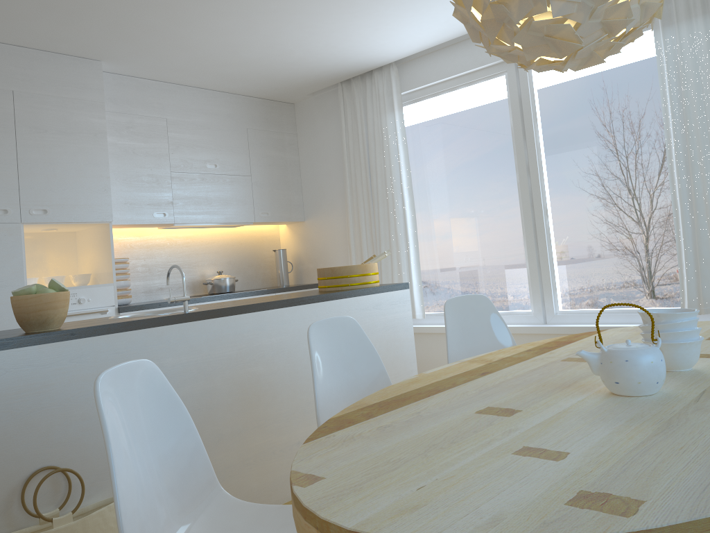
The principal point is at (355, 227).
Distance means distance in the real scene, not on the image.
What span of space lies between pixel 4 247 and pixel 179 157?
157 cm

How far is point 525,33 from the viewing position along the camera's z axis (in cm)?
164

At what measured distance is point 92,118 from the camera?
4.29 metres

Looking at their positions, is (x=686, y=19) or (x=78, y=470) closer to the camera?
(x=78, y=470)

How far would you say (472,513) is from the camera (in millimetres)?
859

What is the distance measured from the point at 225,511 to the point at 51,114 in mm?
3338

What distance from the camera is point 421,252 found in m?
5.09

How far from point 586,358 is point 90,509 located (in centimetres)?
184

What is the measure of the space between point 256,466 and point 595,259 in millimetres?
2592

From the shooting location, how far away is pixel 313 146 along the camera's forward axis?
5808 millimetres

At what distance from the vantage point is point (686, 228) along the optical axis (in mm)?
3564

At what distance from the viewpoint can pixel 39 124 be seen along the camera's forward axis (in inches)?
158

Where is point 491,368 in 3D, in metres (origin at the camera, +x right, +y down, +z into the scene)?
(0.42, 0.44, 1.91)

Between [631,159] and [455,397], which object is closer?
[455,397]

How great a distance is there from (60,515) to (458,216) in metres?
3.43

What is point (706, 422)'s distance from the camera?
1.17 meters

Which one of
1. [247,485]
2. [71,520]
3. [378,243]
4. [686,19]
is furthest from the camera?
[378,243]

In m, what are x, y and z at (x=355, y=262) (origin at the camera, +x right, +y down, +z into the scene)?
(0.00, 0.31, 5.39)

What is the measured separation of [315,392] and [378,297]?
149cm

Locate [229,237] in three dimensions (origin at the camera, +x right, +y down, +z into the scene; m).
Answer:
(-1.17, 0.09, 5.72)

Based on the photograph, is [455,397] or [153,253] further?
[153,253]

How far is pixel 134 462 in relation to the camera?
1438mm

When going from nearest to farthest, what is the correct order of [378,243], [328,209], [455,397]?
1. [455,397]
2. [378,243]
3. [328,209]
